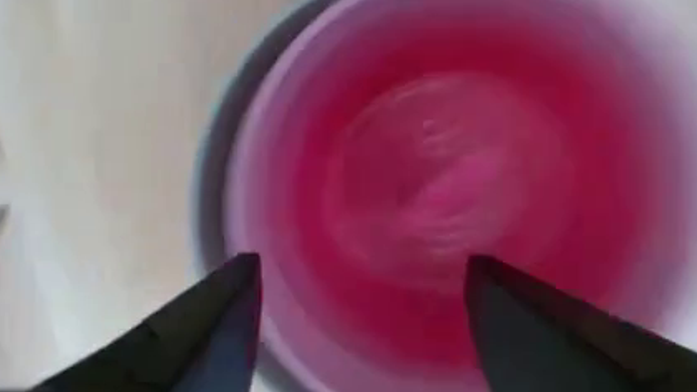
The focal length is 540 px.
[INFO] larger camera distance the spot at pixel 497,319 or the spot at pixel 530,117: The spot at pixel 530,117.
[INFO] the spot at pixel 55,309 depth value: 10.6 inches.
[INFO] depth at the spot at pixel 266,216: 7.9 inches.
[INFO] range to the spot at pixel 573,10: 7.3 inches.
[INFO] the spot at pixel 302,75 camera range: 7.7 inches.
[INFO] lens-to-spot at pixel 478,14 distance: 7.7 inches.
